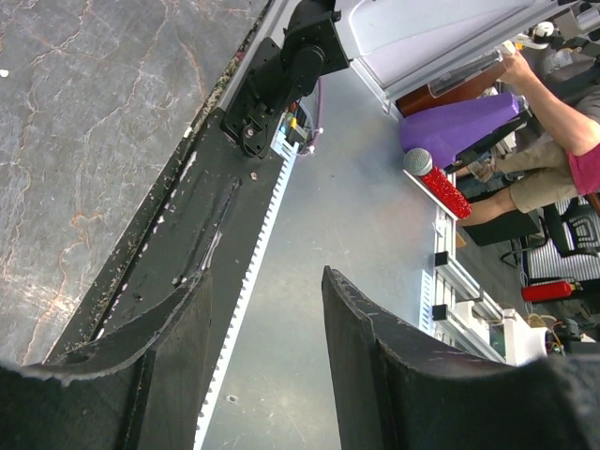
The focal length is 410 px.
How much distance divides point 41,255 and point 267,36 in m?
0.451

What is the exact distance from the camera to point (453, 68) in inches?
30.80

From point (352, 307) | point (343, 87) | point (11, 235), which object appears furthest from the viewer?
point (343, 87)

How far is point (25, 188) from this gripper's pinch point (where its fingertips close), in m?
0.258

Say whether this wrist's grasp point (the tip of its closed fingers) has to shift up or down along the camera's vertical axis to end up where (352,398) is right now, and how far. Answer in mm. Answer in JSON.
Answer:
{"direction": "down", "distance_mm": 22}

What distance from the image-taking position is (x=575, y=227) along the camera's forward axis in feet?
12.615

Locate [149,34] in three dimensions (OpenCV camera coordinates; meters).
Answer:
(-0.166, -0.210, 0.436)

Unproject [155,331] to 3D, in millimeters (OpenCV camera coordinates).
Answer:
(-31, 23, 86)

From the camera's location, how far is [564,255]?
3.716m

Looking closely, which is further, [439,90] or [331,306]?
[439,90]

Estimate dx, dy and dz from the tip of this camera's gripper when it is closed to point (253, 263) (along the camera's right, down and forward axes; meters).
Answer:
(-0.040, 0.025, 0.303)

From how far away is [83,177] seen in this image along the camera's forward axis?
0.339 metres

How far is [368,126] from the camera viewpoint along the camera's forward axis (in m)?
0.754

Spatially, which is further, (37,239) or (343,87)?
(343,87)

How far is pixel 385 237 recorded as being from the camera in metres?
0.683

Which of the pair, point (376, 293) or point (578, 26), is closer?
point (376, 293)

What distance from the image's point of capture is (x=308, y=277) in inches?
20.25

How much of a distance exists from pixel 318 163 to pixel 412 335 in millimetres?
524

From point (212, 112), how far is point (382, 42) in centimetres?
20.4

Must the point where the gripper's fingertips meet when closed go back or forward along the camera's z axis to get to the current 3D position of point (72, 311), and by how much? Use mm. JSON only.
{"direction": "forward", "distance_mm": 156}

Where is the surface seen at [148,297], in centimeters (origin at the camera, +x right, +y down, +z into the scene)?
(-13.5, 6.5, 35.2)

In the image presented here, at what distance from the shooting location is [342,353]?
10.8 centimetres

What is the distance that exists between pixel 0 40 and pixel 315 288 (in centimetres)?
40.7

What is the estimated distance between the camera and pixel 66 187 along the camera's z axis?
325 millimetres

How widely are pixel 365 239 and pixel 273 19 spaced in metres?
0.368

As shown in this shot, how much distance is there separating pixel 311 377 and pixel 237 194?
227 millimetres

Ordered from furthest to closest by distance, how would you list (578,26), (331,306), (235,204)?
(578,26) → (235,204) → (331,306)
